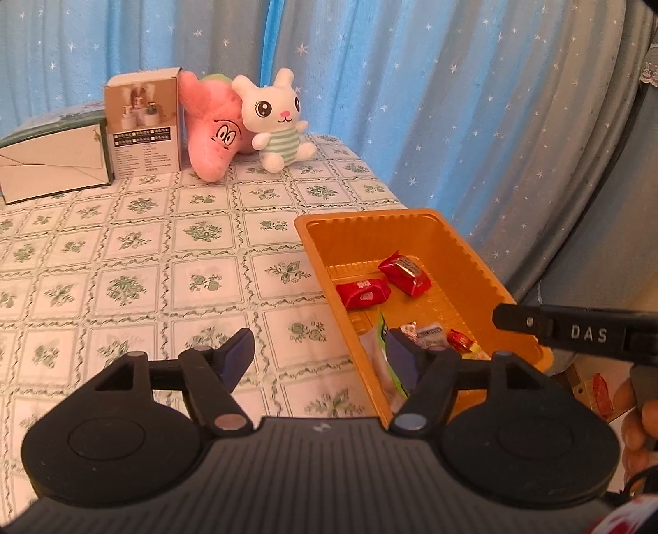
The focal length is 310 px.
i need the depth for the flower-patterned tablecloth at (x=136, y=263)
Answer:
34.6 cm
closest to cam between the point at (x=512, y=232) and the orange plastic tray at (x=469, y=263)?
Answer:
the orange plastic tray at (x=469, y=263)
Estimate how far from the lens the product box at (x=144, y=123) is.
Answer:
43.6 cm
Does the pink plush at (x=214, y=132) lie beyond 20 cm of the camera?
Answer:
yes
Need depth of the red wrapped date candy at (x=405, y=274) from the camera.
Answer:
37.3 cm
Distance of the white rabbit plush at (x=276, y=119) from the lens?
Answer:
49.9 cm
